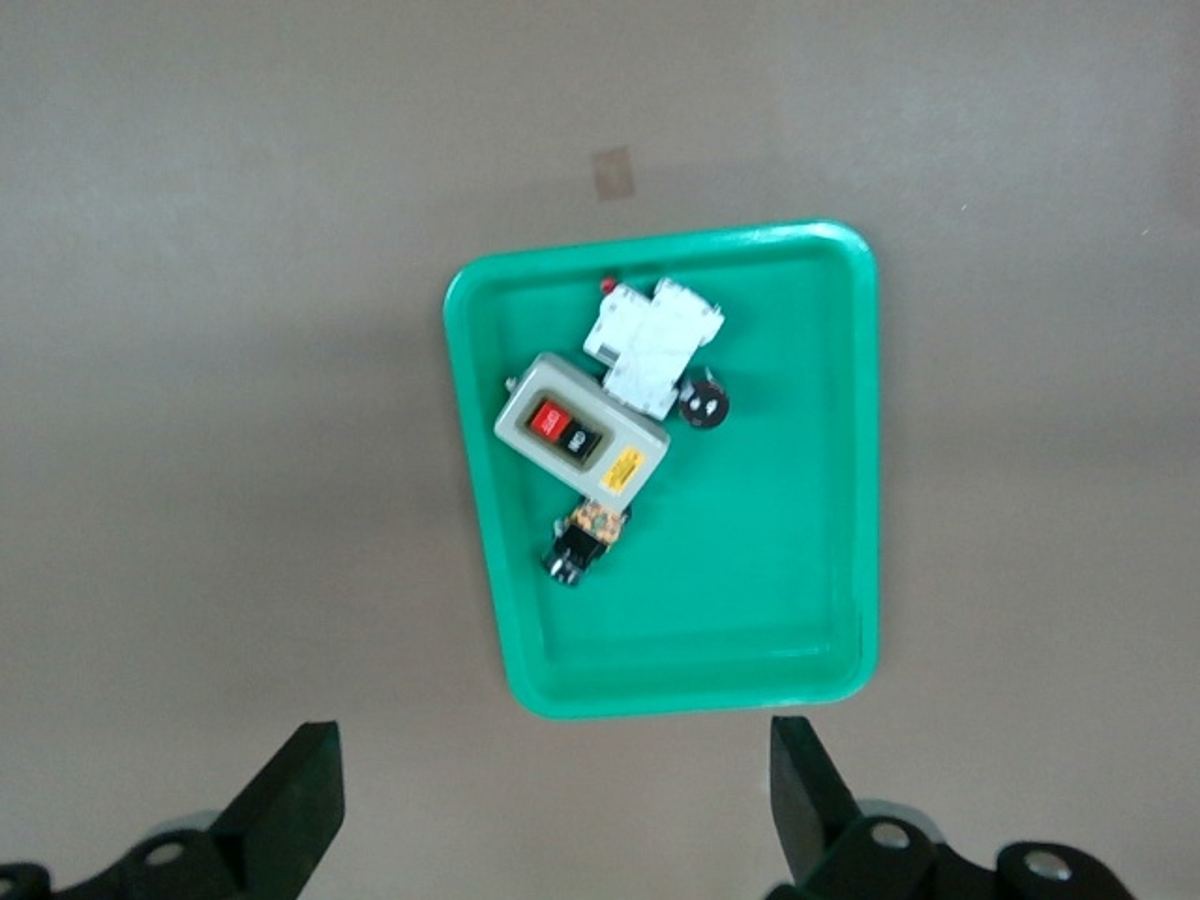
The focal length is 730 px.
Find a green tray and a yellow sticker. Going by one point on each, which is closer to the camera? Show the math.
Green tray: at (735, 595), depth ≈ 52.6 cm
Yellow sticker: at (630, 458), depth ≈ 44.7 cm
Comparison: 44.7 < 52.6
Answer: yellow sticker
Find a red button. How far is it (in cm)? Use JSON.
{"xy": [552, 420], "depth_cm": 43.7}
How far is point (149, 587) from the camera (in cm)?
55.1
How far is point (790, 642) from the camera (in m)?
0.536
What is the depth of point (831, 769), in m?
0.126
